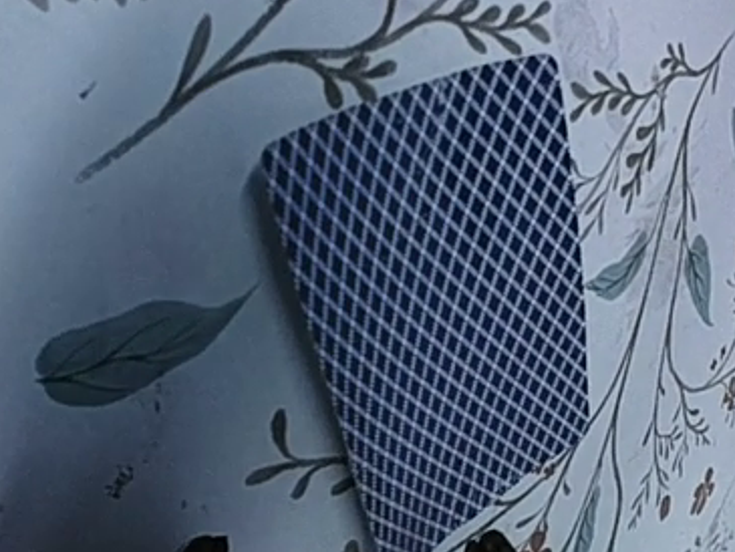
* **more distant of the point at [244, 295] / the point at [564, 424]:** point at [564, 424]
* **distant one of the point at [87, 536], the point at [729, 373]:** point at [729, 373]
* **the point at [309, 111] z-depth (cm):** 9.6
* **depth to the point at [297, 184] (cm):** 9.5
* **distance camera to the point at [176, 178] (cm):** 8.6
